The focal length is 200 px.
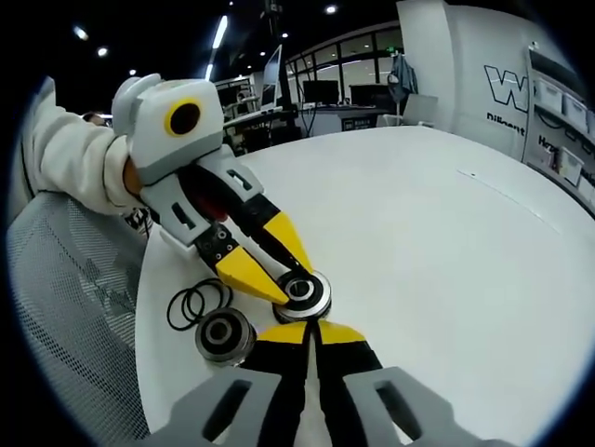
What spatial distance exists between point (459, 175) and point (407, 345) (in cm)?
36.1

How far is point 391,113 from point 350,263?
2.518 metres

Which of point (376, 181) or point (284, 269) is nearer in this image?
point (284, 269)

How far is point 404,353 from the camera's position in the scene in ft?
0.312

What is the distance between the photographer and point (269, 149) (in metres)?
0.547

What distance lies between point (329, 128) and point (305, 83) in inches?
35.78

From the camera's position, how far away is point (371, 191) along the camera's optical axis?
265 millimetres

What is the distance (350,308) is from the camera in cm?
13.0

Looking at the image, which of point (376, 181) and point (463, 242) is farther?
point (376, 181)

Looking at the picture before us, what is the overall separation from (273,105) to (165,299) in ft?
2.157

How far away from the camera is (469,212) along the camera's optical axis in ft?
0.654

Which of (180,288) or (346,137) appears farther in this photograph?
(346,137)

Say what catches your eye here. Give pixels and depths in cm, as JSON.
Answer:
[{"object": "metal wheel", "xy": [306, 291], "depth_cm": 12.6}]

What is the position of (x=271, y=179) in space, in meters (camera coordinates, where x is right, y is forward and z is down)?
(-0.062, 0.343, -0.089)

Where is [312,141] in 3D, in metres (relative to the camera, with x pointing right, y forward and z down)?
(0.022, 0.571, -0.272)

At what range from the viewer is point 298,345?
7.6cm

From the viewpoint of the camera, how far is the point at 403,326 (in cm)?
11.1

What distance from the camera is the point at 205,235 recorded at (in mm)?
113
